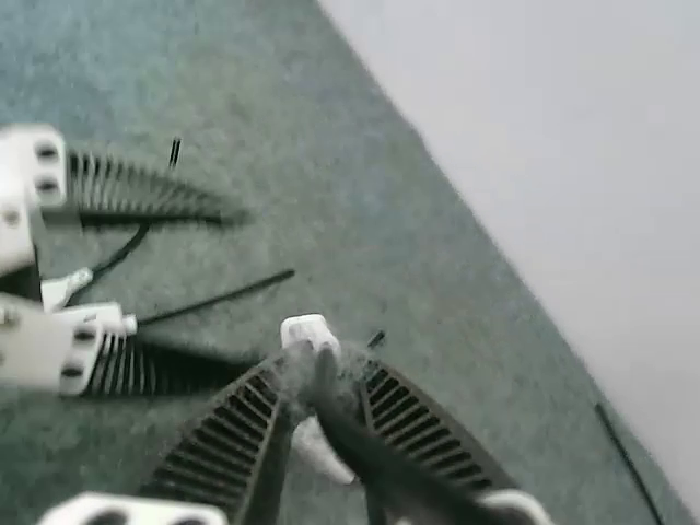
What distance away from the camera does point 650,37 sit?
1.238ft

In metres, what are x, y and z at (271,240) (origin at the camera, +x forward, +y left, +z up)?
(0.413, 0.074, 0.019)

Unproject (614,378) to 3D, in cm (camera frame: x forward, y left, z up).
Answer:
(48.8, -25.0, -11.4)

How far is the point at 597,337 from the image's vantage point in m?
0.487

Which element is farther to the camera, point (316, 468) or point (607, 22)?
point (607, 22)

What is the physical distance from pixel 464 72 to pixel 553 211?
0.167m

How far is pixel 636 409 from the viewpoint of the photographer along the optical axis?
48.1 centimetres

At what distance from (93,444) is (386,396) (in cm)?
25.6

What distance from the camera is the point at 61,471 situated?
278 millimetres

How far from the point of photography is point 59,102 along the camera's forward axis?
390 millimetres

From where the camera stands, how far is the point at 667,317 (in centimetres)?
43.4

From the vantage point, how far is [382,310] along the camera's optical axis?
42.7 centimetres

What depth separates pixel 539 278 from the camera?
513 mm

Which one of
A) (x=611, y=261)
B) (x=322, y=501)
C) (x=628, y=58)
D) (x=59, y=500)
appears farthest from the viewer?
(x=611, y=261)

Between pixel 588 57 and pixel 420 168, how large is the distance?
0.628 ft

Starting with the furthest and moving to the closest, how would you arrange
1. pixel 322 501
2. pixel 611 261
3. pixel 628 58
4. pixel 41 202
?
pixel 611 261 > pixel 628 58 > pixel 322 501 > pixel 41 202

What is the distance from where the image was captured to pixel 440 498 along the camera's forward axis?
0.081 meters

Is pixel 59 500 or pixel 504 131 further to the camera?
pixel 504 131

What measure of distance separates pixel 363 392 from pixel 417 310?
337 mm

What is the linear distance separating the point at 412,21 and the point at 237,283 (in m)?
0.345

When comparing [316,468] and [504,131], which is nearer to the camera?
[316,468]

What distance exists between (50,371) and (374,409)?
0.284 ft

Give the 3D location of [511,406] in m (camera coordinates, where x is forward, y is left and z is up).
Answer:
(0.437, -0.133, -0.126)
